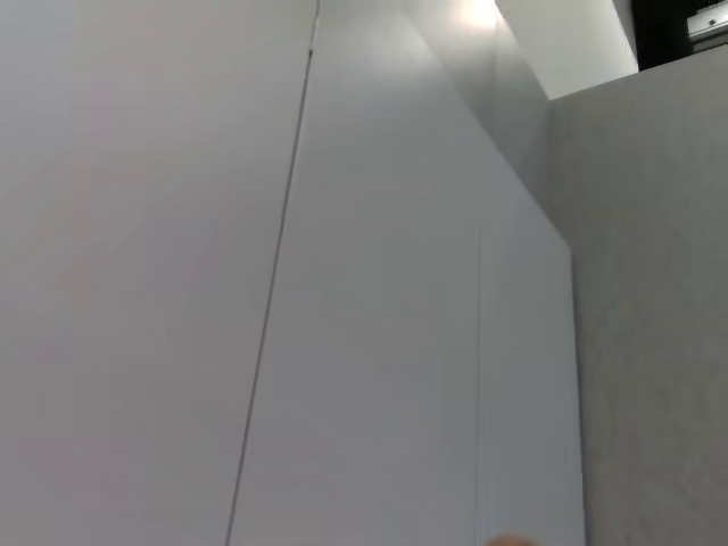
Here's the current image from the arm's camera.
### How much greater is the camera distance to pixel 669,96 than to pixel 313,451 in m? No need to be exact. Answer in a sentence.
The distance from the camera to pixel 669,96 exceeds that to pixel 313,451 by 0.9 meters.

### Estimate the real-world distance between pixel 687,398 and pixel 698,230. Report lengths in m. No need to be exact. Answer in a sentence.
The actual distance between pixel 687,398 and pixel 698,230 is close to 0.3 meters.

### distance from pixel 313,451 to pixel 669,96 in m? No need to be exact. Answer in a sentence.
The Euclidean distance from pixel 313,451 to pixel 669,96 measures 1.2 meters.

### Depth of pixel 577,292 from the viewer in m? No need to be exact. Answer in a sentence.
From the look of it, pixel 577,292 is 1.4 meters from the camera.

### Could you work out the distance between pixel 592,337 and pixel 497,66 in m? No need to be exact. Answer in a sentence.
The straight-line distance between pixel 592,337 and pixel 497,66 is 0.6 meters.

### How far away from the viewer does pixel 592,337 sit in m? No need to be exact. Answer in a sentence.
Measured from the camera, pixel 592,337 is 1.4 meters away.

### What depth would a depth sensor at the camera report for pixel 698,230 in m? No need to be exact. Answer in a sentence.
The z-distance from the camera to pixel 698,230 is 1.3 meters.

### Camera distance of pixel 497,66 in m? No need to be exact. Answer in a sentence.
From the viewpoint of this photo, pixel 497,66 is 1.3 meters away.

